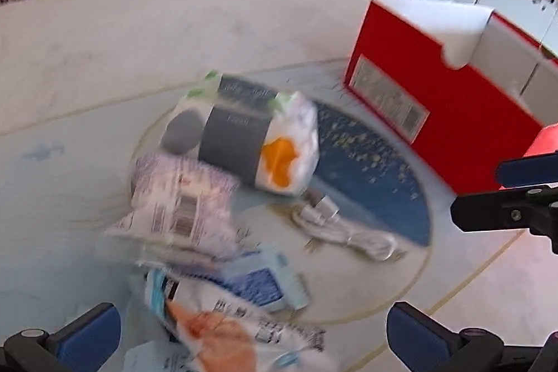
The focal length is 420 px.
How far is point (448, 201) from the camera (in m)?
0.35
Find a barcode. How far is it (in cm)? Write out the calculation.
Position in the image: (185, 211)
Edge pixels: (181, 235), (187, 195)
Size in pixels = sqrt((187 - 181)**2 + (235 - 195)**2) = 40 px
True size ~ 2.3 cm
Distance from the camera = focal length * true size / size in pixels = 420 * 2.3 / 40 = 24.1 cm
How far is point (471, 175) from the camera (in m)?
0.34
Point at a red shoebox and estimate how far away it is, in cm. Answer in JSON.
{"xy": [454, 78], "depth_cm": 32.1}
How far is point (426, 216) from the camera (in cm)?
33.2
